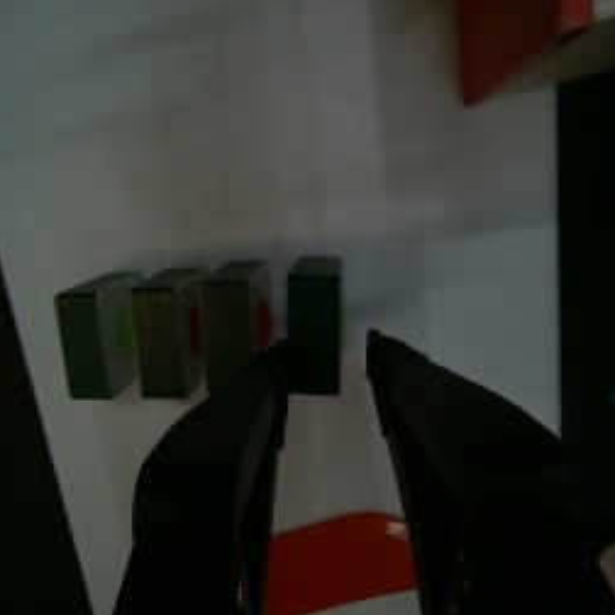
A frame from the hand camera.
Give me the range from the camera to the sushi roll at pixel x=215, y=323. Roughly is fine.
about 15cm
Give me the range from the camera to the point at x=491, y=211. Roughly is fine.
about 16cm
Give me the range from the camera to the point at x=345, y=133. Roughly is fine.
about 17cm
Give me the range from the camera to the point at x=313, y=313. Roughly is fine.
about 14cm
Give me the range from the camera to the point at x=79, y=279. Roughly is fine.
about 19cm
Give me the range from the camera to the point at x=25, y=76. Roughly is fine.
about 17cm
